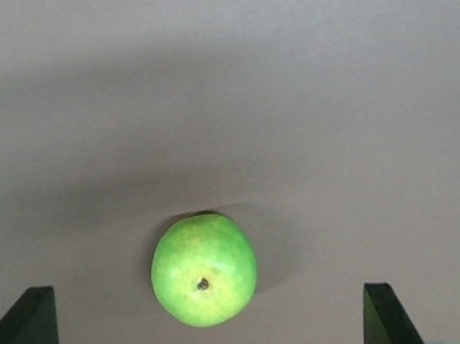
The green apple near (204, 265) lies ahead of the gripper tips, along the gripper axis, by 7.8 in.
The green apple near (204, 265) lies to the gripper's left.
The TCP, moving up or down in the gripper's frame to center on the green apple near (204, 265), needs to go 3.0 in down.
